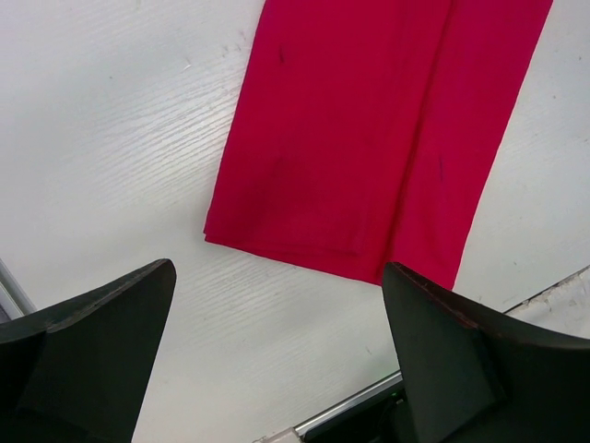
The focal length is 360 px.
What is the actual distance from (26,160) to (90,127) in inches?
2.14

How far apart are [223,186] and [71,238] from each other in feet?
0.419

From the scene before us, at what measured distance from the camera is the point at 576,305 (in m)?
0.361

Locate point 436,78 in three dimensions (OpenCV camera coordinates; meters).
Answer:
(0.121, -0.123, 0.297)

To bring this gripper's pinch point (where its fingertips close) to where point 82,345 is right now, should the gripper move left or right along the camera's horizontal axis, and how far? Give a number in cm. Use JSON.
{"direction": "left", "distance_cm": 4.4}

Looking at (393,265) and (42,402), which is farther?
(393,265)

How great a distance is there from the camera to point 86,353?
3.38 inches

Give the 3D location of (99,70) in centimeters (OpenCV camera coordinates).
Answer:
(-14.3, -11.7, 26.5)

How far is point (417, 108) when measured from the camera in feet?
0.983

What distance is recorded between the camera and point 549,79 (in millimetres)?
314

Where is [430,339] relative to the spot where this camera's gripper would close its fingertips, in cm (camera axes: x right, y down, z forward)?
(4.4, 1.4, -4.9)

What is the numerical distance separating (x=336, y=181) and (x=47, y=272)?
0.806 ft

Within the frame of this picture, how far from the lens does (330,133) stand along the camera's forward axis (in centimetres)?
29.2

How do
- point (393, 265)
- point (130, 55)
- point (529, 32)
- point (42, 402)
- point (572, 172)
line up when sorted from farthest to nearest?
1. point (572, 172)
2. point (529, 32)
3. point (130, 55)
4. point (393, 265)
5. point (42, 402)

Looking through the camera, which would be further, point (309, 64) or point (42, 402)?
point (309, 64)

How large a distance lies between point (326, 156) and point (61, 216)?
0.708 ft

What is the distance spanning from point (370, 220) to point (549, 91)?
0.198 metres

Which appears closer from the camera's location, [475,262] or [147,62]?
[147,62]

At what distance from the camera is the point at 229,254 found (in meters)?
0.303

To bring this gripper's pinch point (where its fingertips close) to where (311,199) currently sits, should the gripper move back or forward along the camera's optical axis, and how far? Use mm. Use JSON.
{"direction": "forward", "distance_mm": 150}

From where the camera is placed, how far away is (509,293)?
349 millimetres

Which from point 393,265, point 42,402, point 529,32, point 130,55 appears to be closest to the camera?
point 42,402

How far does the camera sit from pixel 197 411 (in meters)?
0.325

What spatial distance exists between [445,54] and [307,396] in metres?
0.325

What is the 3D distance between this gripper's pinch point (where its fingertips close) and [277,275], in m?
0.165

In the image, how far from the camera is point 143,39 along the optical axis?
26.5cm

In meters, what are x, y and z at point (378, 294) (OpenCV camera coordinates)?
(0.080, 0.062, 0.330)
